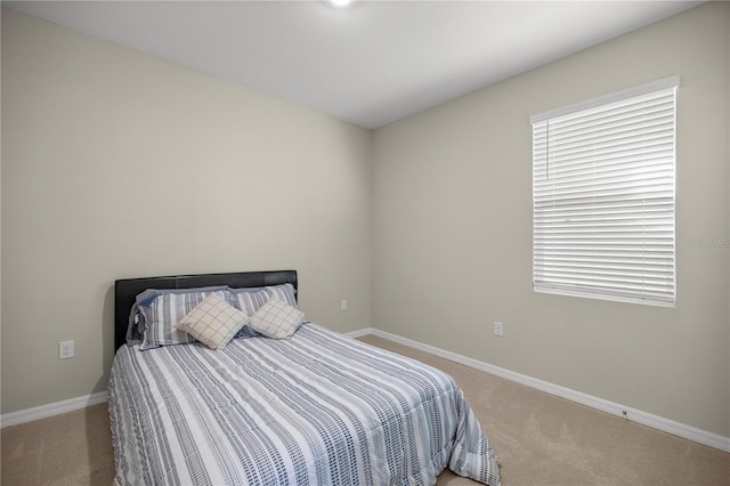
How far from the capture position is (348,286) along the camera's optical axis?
4145mm

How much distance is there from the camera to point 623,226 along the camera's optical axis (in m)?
2.35

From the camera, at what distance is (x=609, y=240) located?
242 cm

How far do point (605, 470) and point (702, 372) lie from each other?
3.08 ft

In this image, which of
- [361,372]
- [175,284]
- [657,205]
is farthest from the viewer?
[175,284]

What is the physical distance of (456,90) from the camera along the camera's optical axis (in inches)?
127

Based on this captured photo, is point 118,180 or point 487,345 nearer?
point 118,180

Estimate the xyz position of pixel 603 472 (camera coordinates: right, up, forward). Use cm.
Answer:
(129, -124, 179)

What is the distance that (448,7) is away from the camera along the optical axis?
81.9 inches

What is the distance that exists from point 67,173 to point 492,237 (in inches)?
135

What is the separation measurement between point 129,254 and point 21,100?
119 centimetres

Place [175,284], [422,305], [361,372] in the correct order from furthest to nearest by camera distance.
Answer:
[422,305] > [175,284] > [361,372]

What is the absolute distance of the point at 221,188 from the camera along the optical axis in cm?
308

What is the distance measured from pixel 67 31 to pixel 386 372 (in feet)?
10.4

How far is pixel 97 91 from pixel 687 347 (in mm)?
4437

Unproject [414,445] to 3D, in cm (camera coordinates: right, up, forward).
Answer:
(24, -96, 158)

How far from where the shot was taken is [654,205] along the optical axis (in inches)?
87.6

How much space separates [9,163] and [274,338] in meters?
2.08

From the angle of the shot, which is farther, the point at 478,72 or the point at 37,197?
the point at 478,72

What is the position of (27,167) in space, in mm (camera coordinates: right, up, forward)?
(-2250, 506, 2211)

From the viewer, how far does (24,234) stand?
220 cm

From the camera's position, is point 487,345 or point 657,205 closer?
point 657,205

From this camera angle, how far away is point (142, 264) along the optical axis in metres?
2.65
